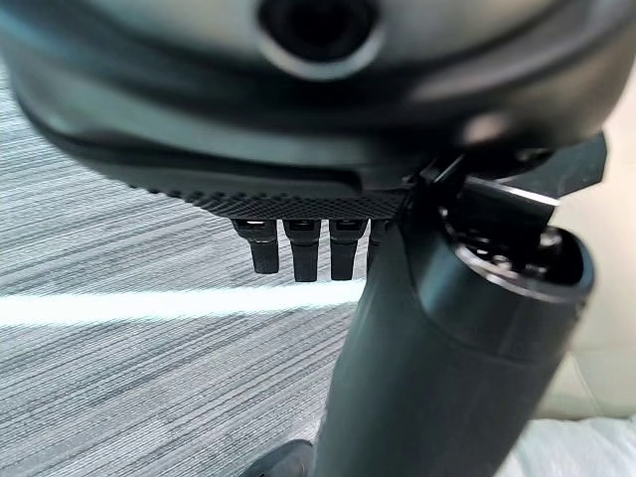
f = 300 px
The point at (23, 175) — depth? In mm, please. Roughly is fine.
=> 549 mm
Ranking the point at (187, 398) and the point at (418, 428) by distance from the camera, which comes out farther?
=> the point at (187, 398)
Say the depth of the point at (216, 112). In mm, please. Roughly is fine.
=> 51 mm
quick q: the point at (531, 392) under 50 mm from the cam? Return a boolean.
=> false
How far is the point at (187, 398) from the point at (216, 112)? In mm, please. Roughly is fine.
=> 590 mm
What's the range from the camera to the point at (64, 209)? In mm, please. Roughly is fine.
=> 549 mm
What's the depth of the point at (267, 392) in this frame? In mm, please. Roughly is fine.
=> 556 mm
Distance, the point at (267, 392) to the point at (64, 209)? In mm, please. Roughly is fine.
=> 501 mm
